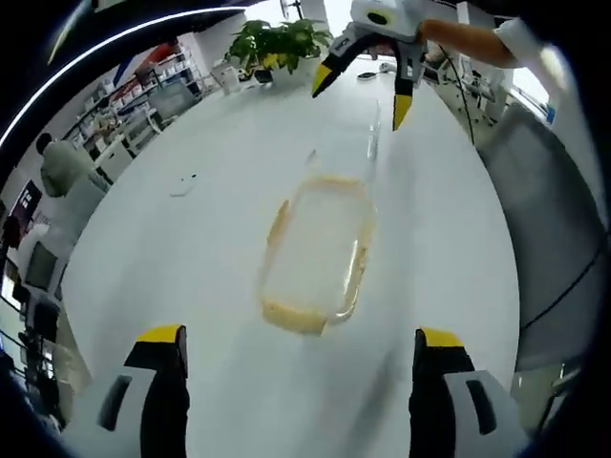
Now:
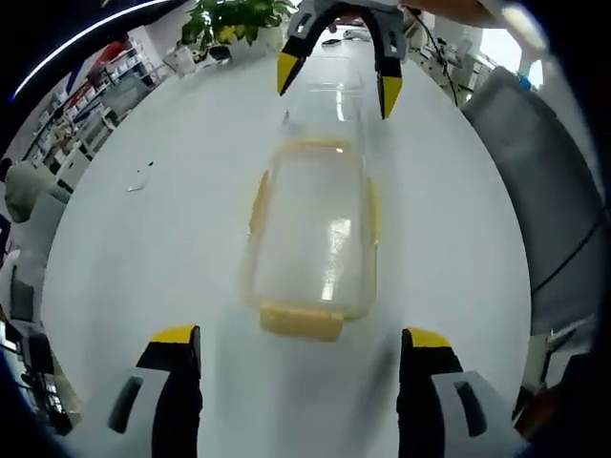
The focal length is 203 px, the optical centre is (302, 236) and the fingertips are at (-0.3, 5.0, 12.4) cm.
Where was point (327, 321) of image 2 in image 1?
[315, 320]
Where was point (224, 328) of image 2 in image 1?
[238, 323]
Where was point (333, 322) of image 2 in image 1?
[319, 321]
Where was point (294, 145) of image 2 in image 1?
[315, 181]
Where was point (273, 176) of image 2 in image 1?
[293, 205]
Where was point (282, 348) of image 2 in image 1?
[288, 344]
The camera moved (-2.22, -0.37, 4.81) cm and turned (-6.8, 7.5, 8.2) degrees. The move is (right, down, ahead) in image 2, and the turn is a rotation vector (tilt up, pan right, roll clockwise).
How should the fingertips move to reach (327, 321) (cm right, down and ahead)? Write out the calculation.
Match in image 1: (315, 320)
Lens distortion: small
Corrected for the turn = (315, 320) rotated by (6.8, -7.5, -8.2) degrees = (298, 292)
Disparity in x = 298 - 327 = -29 px
Pixels from centre = 298 - 302 = -4 px
Depth = (focal length * move right - pixels from centre * move ahead) / disparity = (203 * (-2.22) - (-4) * 4.81) / (-29) = (-450.66 - (-19.24)) / (-29) = -431.42 / (-29) = 14.9 cm
Right of the camera ≈ 2.0 cm
Down from the camera ≈ 6.7 cm
From the fingertips = (right, down, depth) - fingertips = (2.0, 6.7, 14.9) - (-0.3, 5.0, 12.4) = (2.3, 1.7, 2.5) cm
Between the fingers? no
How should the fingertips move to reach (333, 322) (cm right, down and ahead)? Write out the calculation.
Match in image 1: (319, 321)
Lens distortion: small
Corrected for the turn = (319, 321) rotated by (6.8, -7.5, -8.2) degrees = (302, 292)
Disparity in x = 302 - 333 = -31 px
Pixels from centre = 302 - 302 = 0 px
Depth = (focal length * move right - pixels from centre * move ahead) / disparity = (203 * (-2.22) - 0 * 4.81) / (-31) = (-450.66 - 0) / (-31) = -450.66 / (-31) = 14.5 cm
Right of the camera ≈ 2.4 cm
Down from the camera ≈ 6.6 cm
From the fingertips = (right, down, depth) - fingertips = (2.4, 6.6, 14.5) - (-0.3, 5.0, 12.4) = (2.7, 1.6, 2.1) cm
Between the fingers? no
